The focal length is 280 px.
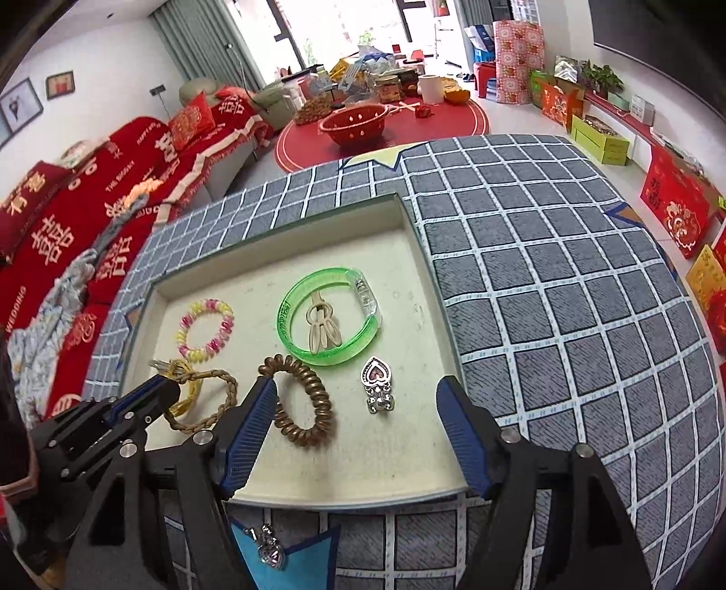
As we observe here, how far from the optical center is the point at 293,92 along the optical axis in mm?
937

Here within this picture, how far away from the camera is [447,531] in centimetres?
10.9

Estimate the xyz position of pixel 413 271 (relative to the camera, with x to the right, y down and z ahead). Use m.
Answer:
(0.044, -0.030, 0.207)

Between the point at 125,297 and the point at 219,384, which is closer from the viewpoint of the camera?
the point at 219,384

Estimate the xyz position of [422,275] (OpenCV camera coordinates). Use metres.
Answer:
(0.048, -0.025, 0.194)

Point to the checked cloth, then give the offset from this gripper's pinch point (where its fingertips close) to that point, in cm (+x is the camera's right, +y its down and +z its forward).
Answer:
[567,295], offset (15.1, -4.7, 2.9)

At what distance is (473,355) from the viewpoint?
0.159 metres

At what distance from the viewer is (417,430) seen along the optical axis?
0.146 m

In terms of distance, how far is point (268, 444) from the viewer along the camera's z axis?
6.40 inches

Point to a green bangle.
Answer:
(327,318)

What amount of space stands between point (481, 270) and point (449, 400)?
4.85 inches

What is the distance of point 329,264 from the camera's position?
0.234 meters

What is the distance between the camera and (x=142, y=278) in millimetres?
361

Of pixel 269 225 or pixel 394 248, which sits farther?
pixel 269 225

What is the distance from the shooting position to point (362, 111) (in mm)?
631

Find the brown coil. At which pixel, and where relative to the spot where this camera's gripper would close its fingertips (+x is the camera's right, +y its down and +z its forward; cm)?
(302, 404), offset (-3.6, 2.5, 4.3)

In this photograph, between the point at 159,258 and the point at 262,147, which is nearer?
the point at 159,258

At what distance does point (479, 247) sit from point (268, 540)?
26.1 cm

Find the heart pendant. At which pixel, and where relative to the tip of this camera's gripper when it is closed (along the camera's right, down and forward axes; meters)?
(377, 384), offset (0.012, 0.008, 0.033)

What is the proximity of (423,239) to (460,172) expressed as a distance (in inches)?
4.51

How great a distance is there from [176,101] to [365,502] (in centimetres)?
338.7
